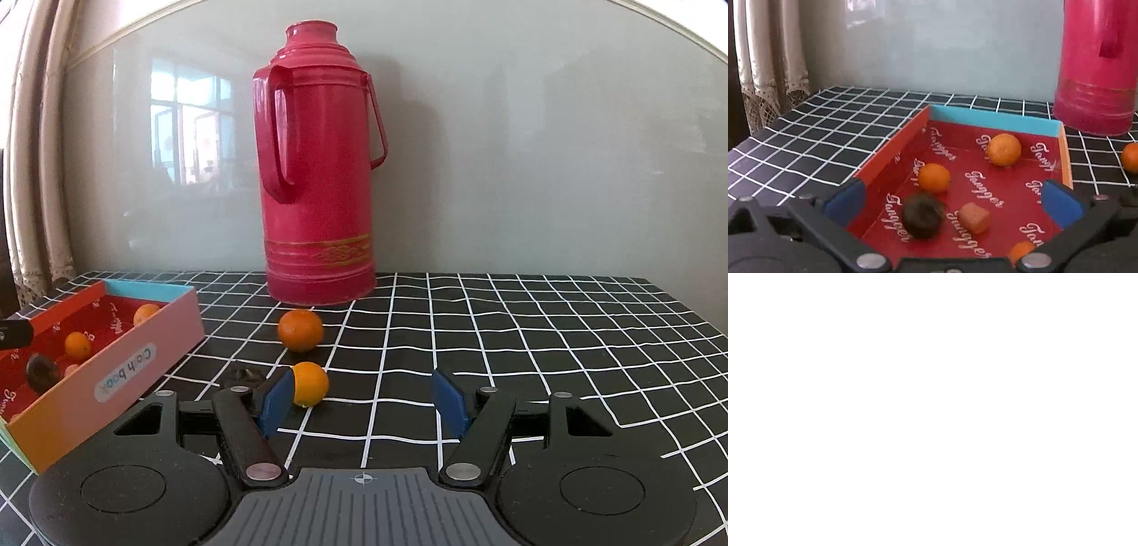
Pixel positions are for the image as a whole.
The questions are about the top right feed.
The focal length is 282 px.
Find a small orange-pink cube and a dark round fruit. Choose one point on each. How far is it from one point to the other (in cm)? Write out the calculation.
Small orange-pink cube: at (975, 218), depth ≈ 21.9 cm
Dark round fruit: at (922, 215), depth ≈ 21.4 cm
Gap across the image ≈ 4.3 cm
Depth gap = 21.9 - 21.4 = 0.5 cm
Distance = sqrt(gap across the image^2 + depth gap^2) = sqrt(4.3^2 + 0.5^2) = 4.3 cm
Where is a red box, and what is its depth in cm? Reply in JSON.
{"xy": [902, 145], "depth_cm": 28.9}
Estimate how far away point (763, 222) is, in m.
0.07
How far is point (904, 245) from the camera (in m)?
0.21
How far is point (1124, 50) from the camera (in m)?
0.35
